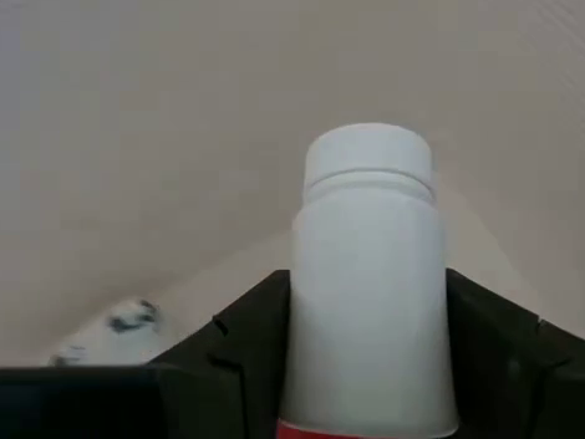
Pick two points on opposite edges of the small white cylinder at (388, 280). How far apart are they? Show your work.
Real size ≈ 3.5 cm
Endpoints: (291, 280), (443, 280)
Apparent size = 443 − 291 = 152 px
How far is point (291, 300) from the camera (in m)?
0.094
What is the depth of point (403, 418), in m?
0.077
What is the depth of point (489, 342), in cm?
7.4
